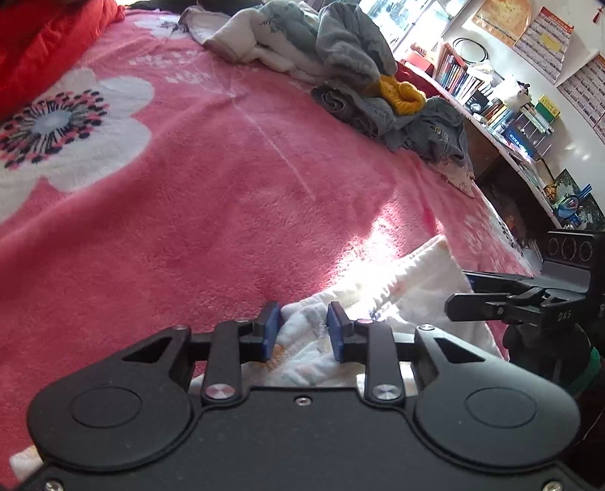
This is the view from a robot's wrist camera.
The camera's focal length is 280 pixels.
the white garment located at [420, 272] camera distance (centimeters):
20.0
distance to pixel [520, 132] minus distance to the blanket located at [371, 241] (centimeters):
89.3
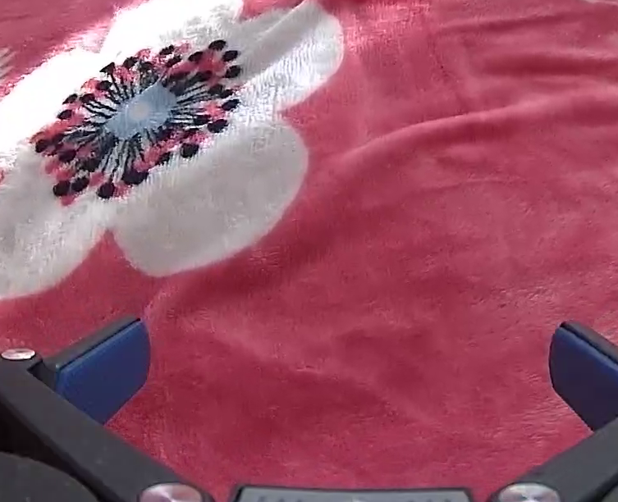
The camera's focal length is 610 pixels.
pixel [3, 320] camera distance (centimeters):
24.8
